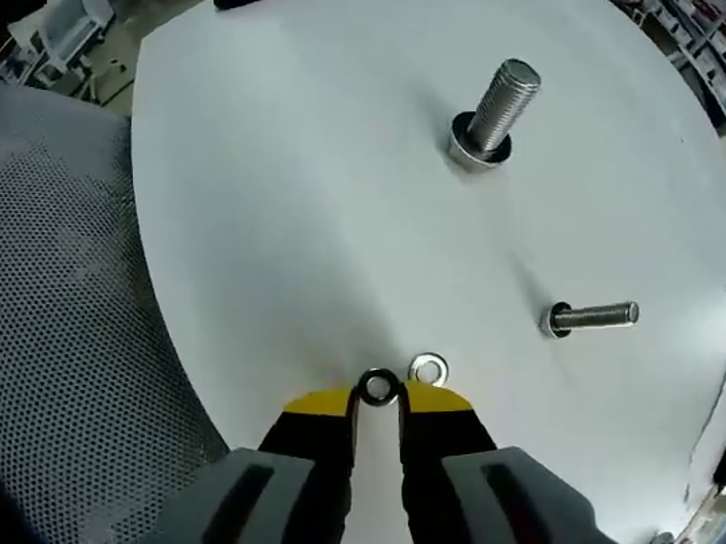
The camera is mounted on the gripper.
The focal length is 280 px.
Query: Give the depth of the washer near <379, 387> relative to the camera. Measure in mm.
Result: 124 mm, roughly.
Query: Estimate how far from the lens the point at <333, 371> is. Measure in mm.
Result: Depth: 126 mm.
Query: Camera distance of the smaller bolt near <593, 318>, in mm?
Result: The camera is 90 mm from the smaller bolt near <593, 318>.
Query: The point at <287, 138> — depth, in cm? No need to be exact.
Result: About 15 cm from the camera.
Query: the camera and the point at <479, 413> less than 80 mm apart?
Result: No.
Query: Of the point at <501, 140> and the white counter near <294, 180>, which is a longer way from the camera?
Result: Farther: the white counter near <294, 180>
